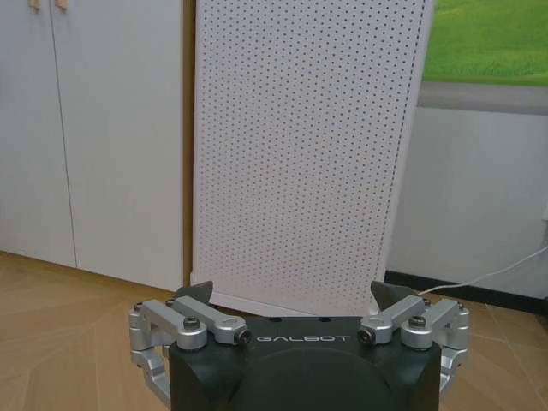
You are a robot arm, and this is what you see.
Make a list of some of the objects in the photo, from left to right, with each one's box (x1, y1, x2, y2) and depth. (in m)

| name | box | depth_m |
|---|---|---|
| white cabinet | [0, 0, 74, 266] | 1.133 |
| white cabinet | [52, 0, 182, 289] | 0.903 |
| white perforated board | [192, 0, 433, 315] | 0.813 |
| green grass picture | [424, 0, 548, 86] | 1.076 |

